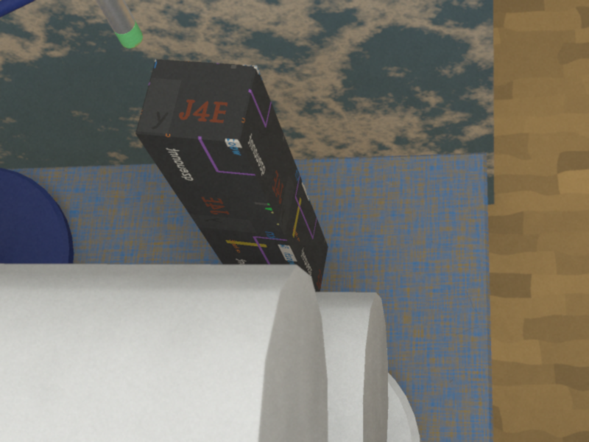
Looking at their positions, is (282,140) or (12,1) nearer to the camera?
(12,1)

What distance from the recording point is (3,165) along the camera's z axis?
135.0 cm

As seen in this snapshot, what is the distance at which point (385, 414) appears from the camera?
0.465 m

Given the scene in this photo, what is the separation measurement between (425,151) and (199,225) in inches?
30.09

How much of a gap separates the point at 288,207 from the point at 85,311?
27.8cm

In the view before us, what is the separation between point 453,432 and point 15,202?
30.9 centimetres

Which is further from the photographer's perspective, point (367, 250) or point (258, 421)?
point (367, 250)

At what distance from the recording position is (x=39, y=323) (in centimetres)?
24.1

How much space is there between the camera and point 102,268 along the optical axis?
0.868ft

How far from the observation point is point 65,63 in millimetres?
1108

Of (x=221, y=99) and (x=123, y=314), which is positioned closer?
(x=123, y=314)

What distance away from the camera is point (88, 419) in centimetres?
22.4

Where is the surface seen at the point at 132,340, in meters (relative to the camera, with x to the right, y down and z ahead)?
(-0.037, 0.027, 0.232)

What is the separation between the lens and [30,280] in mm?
258

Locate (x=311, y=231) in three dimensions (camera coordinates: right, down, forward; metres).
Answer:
(0.009, 0.006, 0.569)

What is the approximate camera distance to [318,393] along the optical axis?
0.289 m

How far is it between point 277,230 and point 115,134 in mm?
784
